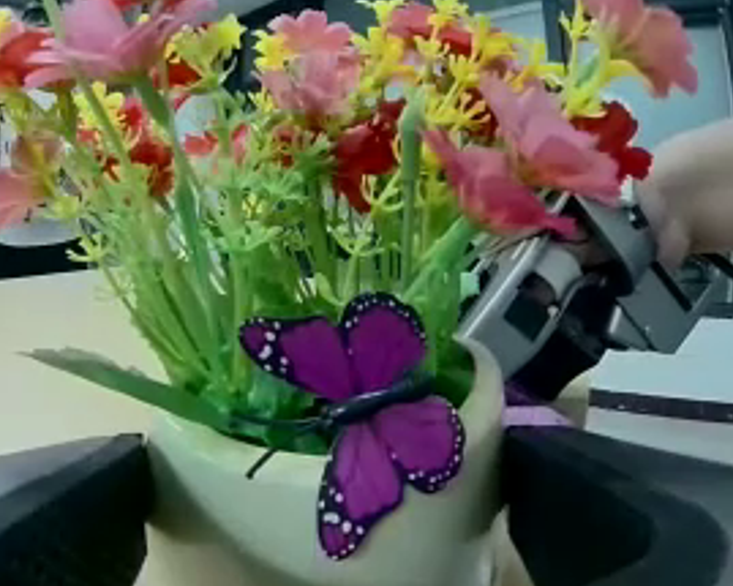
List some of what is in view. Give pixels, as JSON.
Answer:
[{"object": "purple butterfly", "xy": [366, 432]}]

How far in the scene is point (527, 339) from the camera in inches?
7.17

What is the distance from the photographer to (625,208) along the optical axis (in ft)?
0.61

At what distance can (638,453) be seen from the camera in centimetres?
8.2

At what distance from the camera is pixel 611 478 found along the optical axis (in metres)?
0.08

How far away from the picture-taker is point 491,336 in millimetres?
181

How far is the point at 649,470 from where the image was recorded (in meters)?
0.08

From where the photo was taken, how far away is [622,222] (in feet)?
0.59
